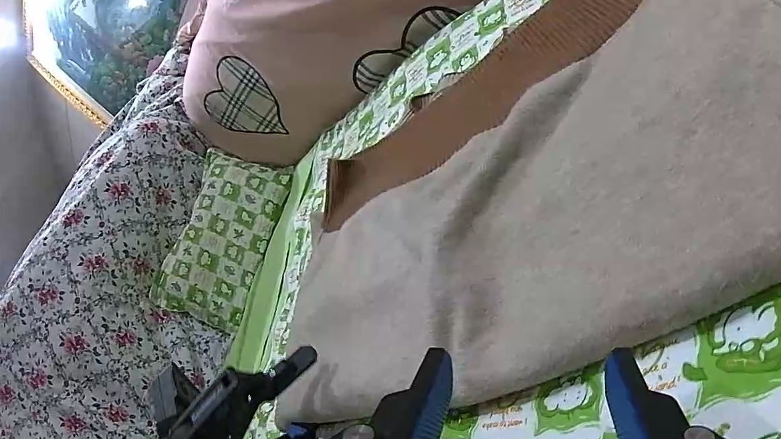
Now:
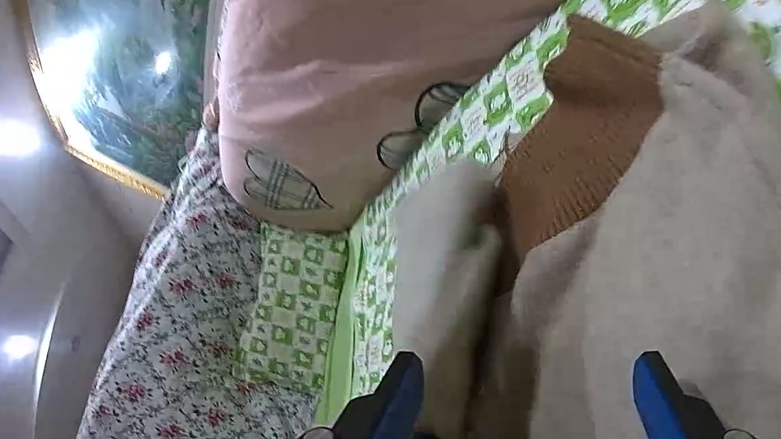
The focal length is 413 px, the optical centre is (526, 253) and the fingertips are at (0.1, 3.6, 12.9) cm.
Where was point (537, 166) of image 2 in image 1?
[535, 36]
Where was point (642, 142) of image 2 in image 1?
[640, 3]
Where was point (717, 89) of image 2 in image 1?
out of view
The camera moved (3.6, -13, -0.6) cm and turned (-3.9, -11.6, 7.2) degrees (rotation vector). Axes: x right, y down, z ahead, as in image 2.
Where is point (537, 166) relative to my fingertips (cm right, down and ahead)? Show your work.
In image 1: (535, 36)
Lens distortion: too large to triangulate
Depth ≈ 25.9 cm
Right of the camera = (x − centre x) × depth ÷ focal length = (537 − 526) × 25.9 ÷ 413 = 0.7 cm
Down from the camera = (y − centre y) × depth ÷ focal length = (166 − 253) × 25.9 ÷ 413 = -5.5 cm
From the fingertips = (right, down, depth) − fingertips = (0.7, -5.5, 25.9) − (0.1, 3.6, 12.9) = (0.6, -9.1, 13.0) cm
Between the fingers? no
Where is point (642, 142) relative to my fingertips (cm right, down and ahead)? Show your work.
In image 1: (640, 3)
Lens distortion: too large to triangulate
Depth ≈ 19.2 cm
Right of the camera ≈ 5.7 cm
Down from the camera ≈ -5.5 cm
From the fingertips = (right, down, depth) − fingertips = (5.7, -5.5, 19.2) − (0.1, 3.6, 12.9) = (5.6, -9.1, 6.3) cm
Between the fingers? no
